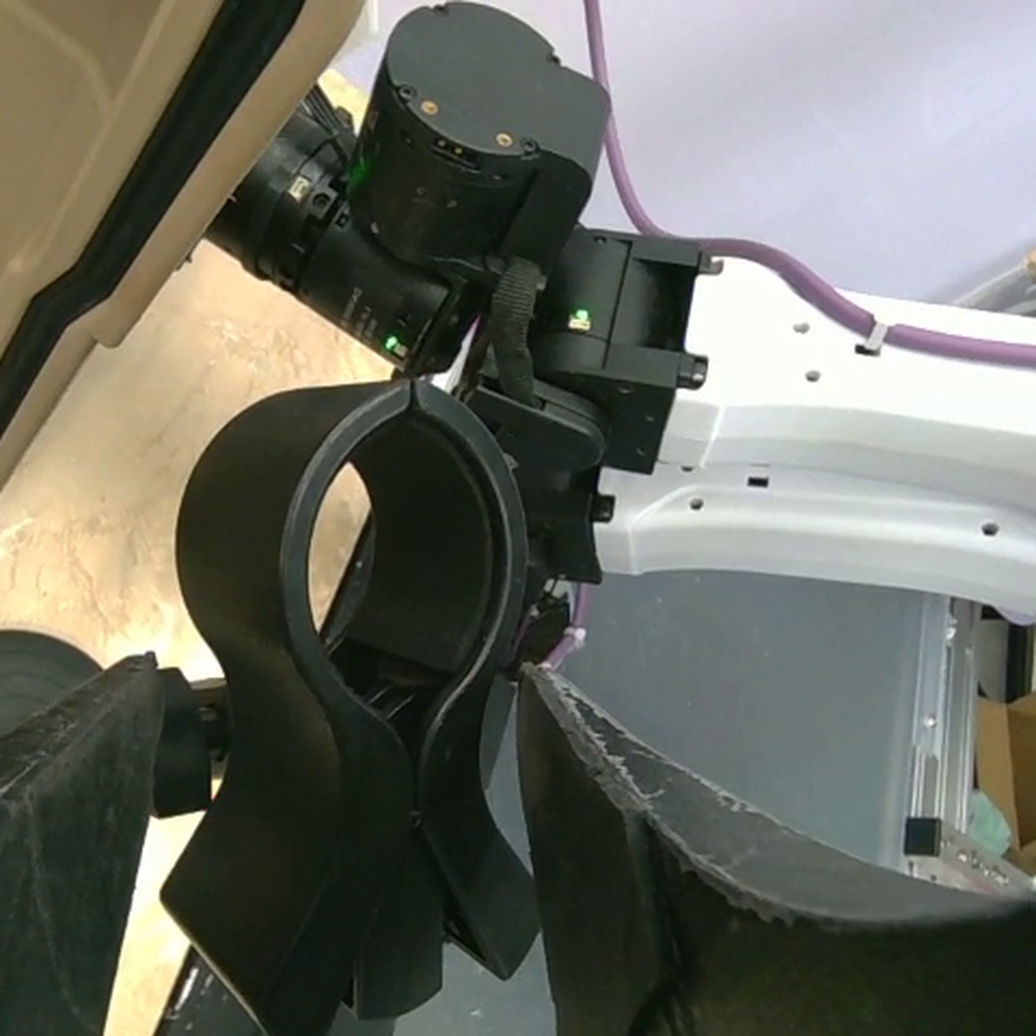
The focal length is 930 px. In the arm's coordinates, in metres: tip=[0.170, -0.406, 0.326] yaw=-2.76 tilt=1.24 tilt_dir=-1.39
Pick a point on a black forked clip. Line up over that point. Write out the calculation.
Black forked clip: at (346, 864)
Where the gripper would land: (9, 788)
Gap right in the image ≈ 0.000 m
Gap up in the image ≈ -0.028 m
Image right, in the arm's axes = (cos(yaw), sin(yaw)) = (cos(-2.76), sin(-2.76)) = (-0.928, -0.372)
Image up, in the arm's axes = (-sin(yaw), cos(yaw)) = (0.372, -0.928)
Move = gap right * image right + gap up * image up = 0.000 * (-0.928, -0.372) + (-0.028) * (0.372, -0.928) = (-0.010, 0.026) m
Goal = tip + move = (0.170, -0.406) + (-0.010, 0.026) = (0.160, -0.380) m
Distance to move = sqrt((-0.010)^2 + 0.026^2) = 0.028 m
Already lined up (within 0.02 m)? 0.028 >= 0.02, so no
